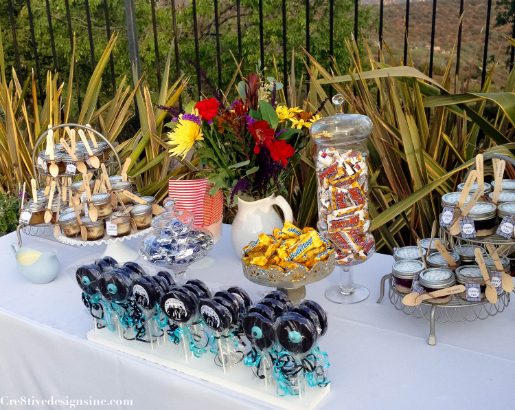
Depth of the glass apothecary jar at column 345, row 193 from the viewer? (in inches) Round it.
Estimated at 68 inches.
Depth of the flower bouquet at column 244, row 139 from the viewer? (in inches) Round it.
Estimated at 73 inches.
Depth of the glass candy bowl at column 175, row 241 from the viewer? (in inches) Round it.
Estimated at 72 inches.
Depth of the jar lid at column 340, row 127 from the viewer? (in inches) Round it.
Estimated at 70 inches.
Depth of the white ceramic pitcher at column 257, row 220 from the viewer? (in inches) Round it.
Estimated at 77 inches.
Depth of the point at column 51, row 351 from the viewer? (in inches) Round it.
Estimated at 70 inches.
